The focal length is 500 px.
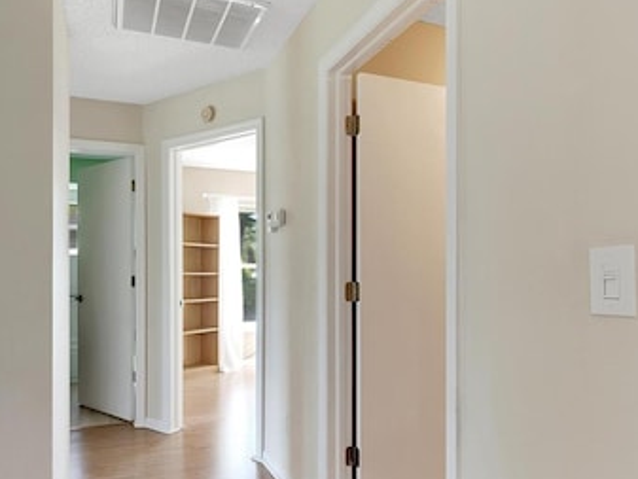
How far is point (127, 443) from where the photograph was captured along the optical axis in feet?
10.6

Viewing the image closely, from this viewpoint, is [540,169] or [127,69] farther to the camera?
[127,69]

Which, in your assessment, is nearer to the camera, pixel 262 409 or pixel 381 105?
pixel 381 105

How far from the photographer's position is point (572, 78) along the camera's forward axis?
1021 mm

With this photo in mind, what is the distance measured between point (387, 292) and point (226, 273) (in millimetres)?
4042

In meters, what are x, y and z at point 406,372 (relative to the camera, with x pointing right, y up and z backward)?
(0.39, -0.60, -2.25)

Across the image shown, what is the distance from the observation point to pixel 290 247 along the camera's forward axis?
266 cm

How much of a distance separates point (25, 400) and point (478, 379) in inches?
61.8

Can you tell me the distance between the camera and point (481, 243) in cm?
125

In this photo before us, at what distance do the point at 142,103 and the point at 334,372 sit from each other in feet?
8.24

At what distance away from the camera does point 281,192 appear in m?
2.79

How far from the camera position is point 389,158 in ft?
7.40

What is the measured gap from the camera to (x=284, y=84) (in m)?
2.73

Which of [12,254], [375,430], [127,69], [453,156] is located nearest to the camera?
[453,156]

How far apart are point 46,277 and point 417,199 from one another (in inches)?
61.4

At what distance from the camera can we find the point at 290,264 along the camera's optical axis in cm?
266

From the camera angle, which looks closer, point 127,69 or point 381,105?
point 381,105

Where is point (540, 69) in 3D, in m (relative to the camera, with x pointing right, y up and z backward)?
(0.47, 0.36, -1.10)

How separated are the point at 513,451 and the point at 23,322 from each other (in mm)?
1657

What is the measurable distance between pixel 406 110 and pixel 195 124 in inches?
65.4

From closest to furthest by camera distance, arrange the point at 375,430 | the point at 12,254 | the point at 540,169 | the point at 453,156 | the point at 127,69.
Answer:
the point at 540,169 < the point at 453,156 < the point at 12,254 < the point at 375,430 < the point at 127,69

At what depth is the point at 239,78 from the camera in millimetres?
3190

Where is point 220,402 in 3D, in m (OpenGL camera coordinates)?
(-0.89, -1.46, -4.41)
